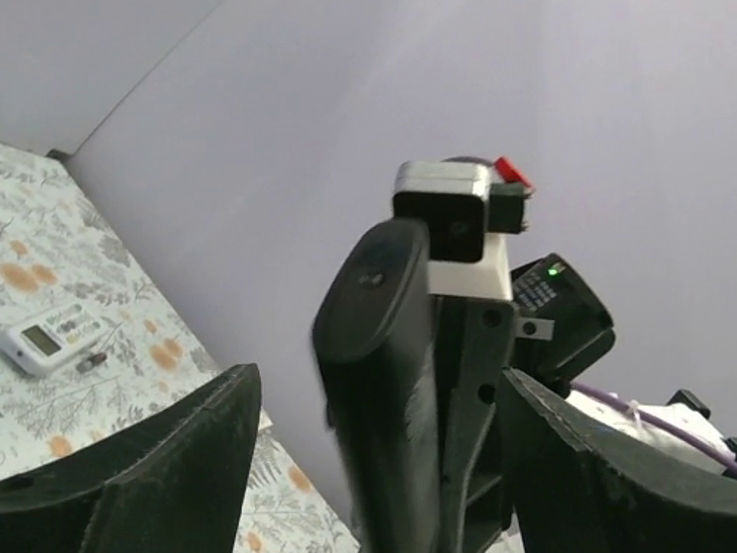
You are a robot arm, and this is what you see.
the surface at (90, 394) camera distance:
0.550 metres
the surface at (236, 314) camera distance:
0.856 metres
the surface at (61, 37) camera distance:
0.747 metres
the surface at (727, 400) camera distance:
0.728 metres
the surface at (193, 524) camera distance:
0.097 metres
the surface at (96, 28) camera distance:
0.771 metres
